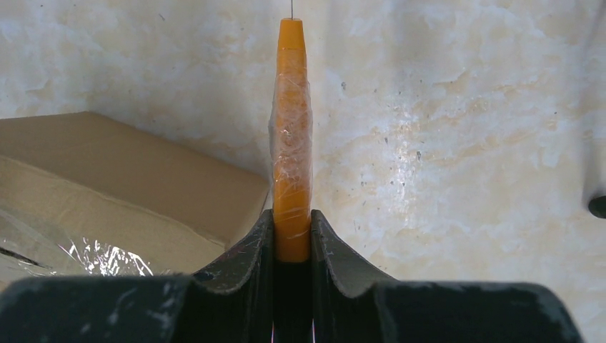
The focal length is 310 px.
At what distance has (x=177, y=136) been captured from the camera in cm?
27.1

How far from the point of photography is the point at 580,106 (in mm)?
238

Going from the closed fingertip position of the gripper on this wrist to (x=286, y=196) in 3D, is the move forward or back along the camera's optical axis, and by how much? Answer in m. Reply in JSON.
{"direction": "back", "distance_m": 0.027}

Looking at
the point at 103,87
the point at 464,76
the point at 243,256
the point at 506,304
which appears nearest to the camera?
the point at 506,304

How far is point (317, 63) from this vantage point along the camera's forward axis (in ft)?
0.812

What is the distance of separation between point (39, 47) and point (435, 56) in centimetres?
33.1

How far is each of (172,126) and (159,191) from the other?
4.26 inches

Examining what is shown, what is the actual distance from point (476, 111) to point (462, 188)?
65 millimetres

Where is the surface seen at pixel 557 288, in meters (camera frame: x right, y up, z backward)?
(0.229, -0.103, -0.275)

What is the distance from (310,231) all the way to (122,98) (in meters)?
0.234

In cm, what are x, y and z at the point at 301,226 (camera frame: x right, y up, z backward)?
(-0.1, -2.1, -12.1)

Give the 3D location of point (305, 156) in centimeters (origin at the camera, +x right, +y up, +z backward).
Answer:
(0.1, 0.7, -12.4)

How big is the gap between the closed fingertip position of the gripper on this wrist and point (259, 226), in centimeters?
3.4

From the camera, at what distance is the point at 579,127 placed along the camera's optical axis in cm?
24.2

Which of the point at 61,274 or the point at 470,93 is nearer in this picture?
the point at 61,274

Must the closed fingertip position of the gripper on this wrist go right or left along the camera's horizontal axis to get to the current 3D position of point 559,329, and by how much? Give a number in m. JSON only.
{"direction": "right", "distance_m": 0.030}

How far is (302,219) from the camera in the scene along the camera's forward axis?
12.2 centimetres

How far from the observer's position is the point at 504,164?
254 millimetres

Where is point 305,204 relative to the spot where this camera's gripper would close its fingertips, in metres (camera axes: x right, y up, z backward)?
(0.005, 0.008, 0.026)

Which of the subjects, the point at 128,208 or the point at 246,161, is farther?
the point at 246,161

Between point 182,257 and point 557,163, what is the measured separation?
0.290 metres

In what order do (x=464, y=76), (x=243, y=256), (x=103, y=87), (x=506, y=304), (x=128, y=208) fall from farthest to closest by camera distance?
(x=103, y=87)
(x=464, y=76)
(x=128, y=208)
(x=243, y=256)
(x=506, y=304)

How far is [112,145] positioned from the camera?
21.9 centimetres

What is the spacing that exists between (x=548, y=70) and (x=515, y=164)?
0.247 ft

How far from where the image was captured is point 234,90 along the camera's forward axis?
0.258 meters

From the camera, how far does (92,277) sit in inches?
1.33

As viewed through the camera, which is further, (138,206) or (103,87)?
(103,87)
